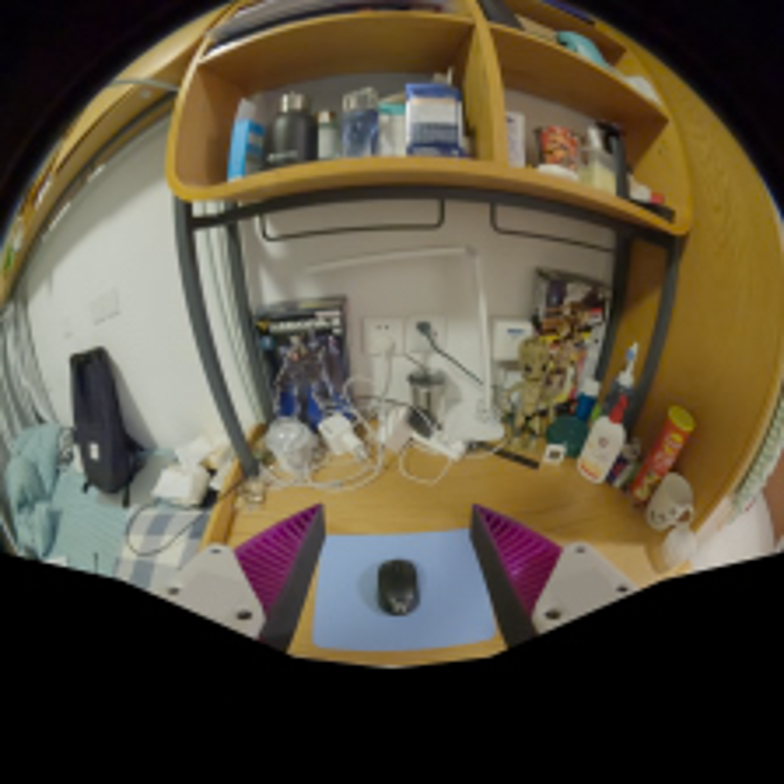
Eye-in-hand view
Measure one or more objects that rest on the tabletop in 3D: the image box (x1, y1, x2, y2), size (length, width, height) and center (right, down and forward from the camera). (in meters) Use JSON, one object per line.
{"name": "white power strip", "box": [413, 430, 466, 462], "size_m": [0.112, 0.033, 0.038], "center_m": [0.099, 0.121, 0.636]}
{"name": "white power adapter", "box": [378, 406, 413, 452], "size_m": [0.081, 0.031, 0.096], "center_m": [0.005, 0.089, 0.639]}
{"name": "white power adapter", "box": [318, 413, 364, 458], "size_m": [0.104, 0.059, 0.061], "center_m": [-0.108, 0.108, 0.650]}

